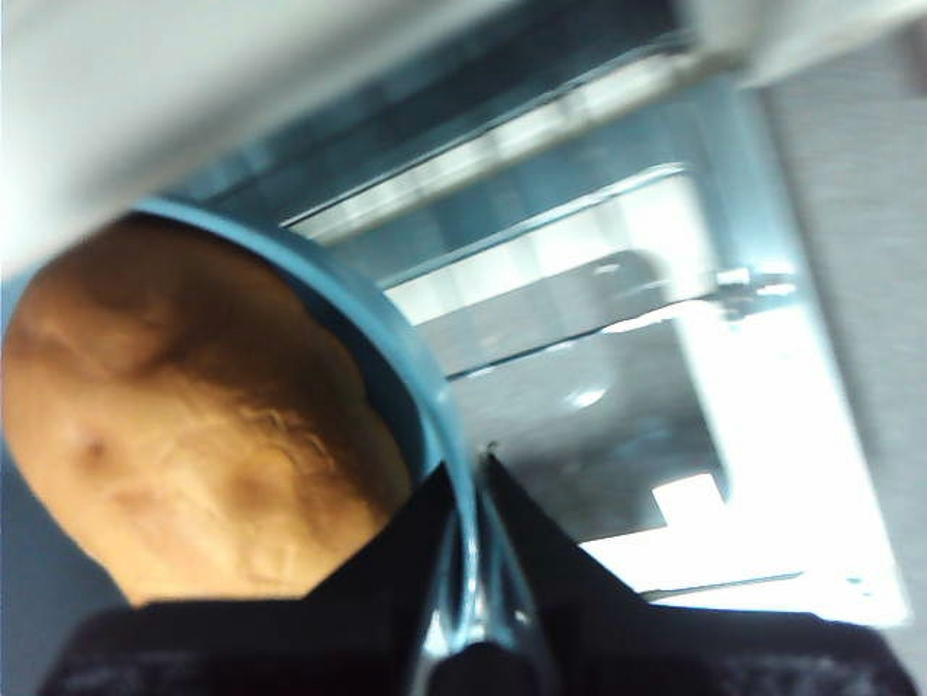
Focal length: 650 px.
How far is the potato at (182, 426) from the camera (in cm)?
11.0
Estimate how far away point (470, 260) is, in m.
0.256
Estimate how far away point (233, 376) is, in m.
0.108
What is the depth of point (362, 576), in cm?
8.4
